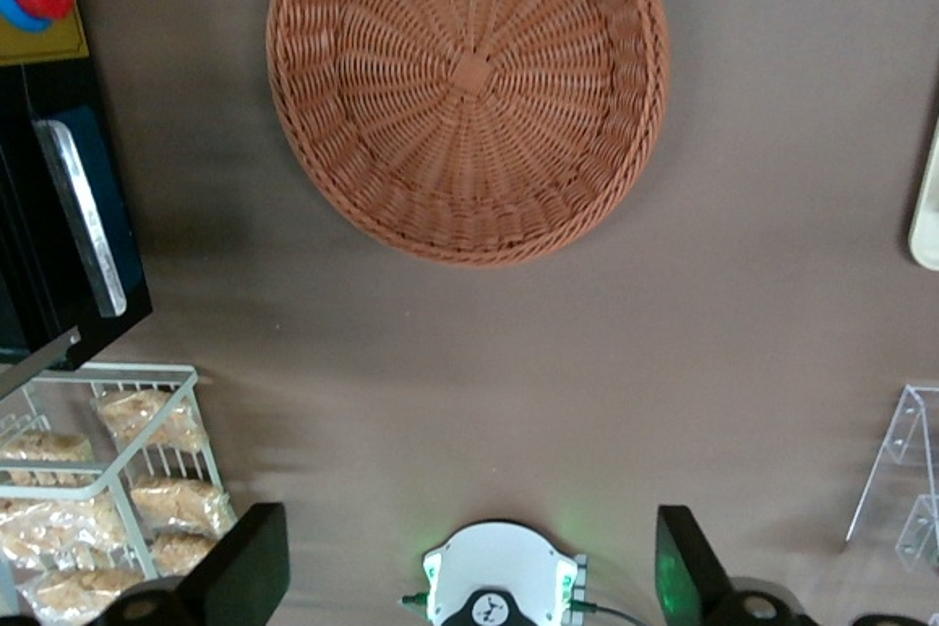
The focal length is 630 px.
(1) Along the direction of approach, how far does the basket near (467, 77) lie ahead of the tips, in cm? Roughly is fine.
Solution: About 37cm.
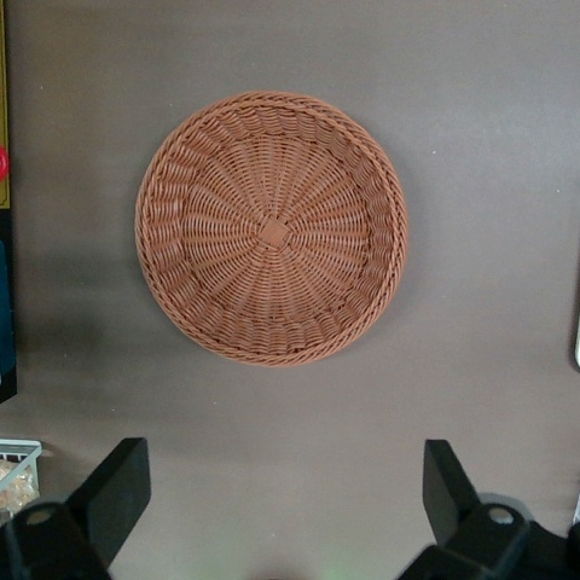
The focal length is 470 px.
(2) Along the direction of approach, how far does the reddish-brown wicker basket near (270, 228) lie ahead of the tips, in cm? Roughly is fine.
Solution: About 39cm.
